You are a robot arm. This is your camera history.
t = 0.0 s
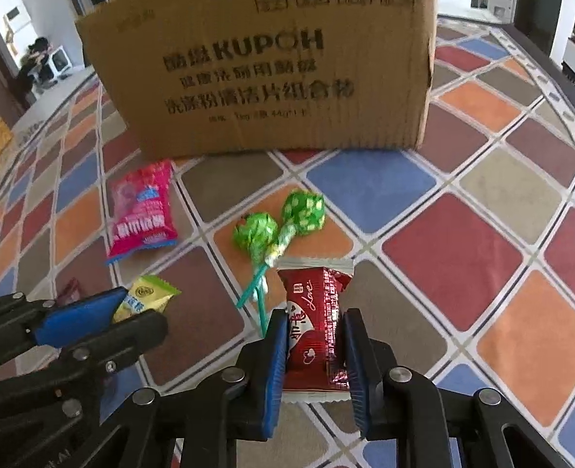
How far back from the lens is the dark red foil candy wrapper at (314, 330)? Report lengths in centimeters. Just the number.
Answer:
10.4
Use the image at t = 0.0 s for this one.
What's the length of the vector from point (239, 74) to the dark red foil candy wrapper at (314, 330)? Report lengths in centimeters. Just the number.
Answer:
14.9
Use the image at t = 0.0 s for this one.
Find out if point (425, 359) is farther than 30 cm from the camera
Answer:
No.
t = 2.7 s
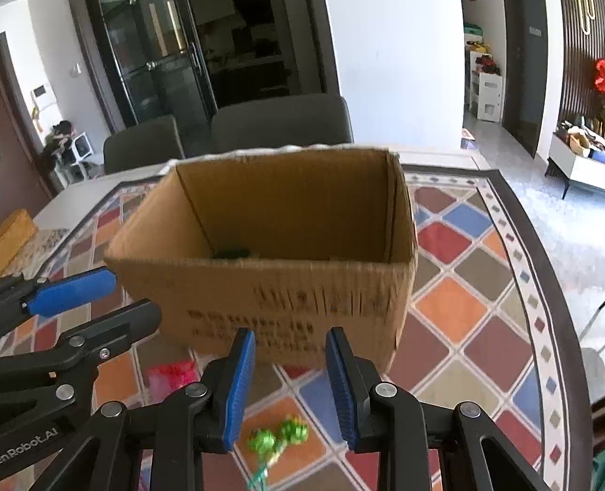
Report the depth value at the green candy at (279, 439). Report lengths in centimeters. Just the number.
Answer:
19.4
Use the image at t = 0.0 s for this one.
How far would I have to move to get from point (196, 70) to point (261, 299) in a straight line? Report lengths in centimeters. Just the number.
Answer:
14.3
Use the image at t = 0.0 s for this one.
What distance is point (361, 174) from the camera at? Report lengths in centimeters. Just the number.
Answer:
19.4
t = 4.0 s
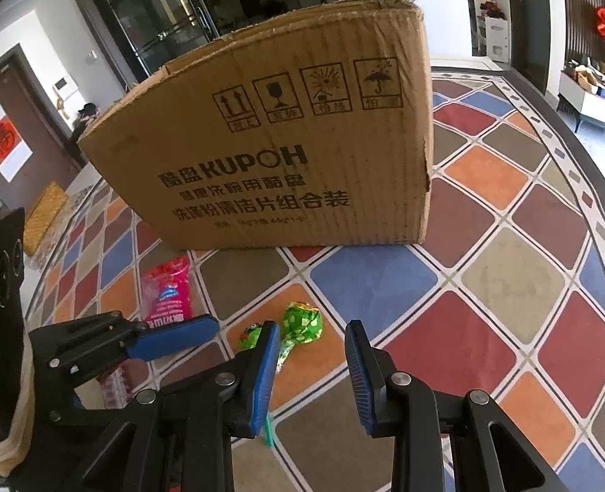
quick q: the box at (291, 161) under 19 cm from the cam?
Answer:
Yes.
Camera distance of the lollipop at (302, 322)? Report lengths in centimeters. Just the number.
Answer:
14.6
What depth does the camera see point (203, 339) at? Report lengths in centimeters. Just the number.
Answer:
15.2
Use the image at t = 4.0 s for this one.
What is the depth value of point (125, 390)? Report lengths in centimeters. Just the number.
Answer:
16.6
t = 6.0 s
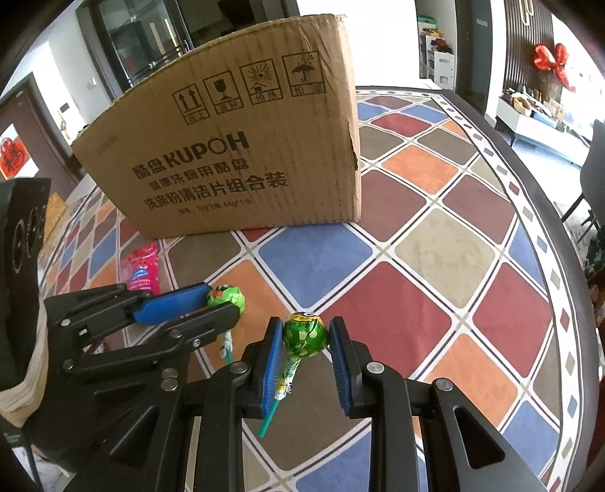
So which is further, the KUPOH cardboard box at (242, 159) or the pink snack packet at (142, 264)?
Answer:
pink snack packet
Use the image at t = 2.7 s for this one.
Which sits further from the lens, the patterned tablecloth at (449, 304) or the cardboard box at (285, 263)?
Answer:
patterned tablecloth
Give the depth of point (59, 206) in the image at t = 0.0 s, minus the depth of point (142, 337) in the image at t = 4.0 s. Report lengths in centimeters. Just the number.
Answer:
13.9
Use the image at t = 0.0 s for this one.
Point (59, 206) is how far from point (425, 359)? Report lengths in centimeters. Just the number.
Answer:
36.3
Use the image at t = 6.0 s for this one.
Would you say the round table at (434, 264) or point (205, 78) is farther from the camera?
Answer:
round table at (434, 264)
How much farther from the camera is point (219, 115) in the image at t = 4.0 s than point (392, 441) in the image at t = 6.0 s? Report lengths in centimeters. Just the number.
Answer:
7.0
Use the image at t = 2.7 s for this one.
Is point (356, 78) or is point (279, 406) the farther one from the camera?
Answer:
point (356, 78)
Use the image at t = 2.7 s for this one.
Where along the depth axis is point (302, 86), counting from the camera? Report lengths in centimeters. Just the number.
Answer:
141.7
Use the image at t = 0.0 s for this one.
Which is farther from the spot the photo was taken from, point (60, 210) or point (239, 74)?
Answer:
point (60, 210)
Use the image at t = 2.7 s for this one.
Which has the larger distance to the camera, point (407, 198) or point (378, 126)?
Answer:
point (378, 126)
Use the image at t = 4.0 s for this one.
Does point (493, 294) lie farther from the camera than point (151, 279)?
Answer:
No.
